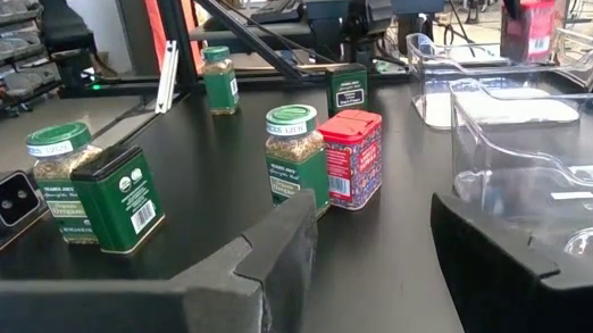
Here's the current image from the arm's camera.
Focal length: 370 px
**If the green-lidded oregano jar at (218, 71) and the green lid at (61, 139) were lined up directly in front of the lens without changing how far each is from it, which would stay fully visible, the green-lidded oregano jar or the green lid?
A) the green-lidded oregano jar
B) the green lid**
B

**Would the lens need a longer focus distance for the green lid than for the green-lidded oregano jar?
A) no
B) yes**
A

**If I drag the green-lidded oregano jar straight away from the green lid, which way does it move in the image, right or left?
A) right
B) left**
A

**Claim one: the red-topped container at (350, 130) is bigger than the green lid. Claim two: the green lid is bigger than the red-topped container at (350, 130). Which claim is true, claim two or claim one?
A) claim two
B) claim one**
B

**From the camera's view, can you rule out the green-lidded oregano jar being to the left of the green lid?
A) yes
B) no**
A

**Would it be a mistake to say the red-topped container at (350, 130) is smaller than the green lid?
A) yes
B) no**
A

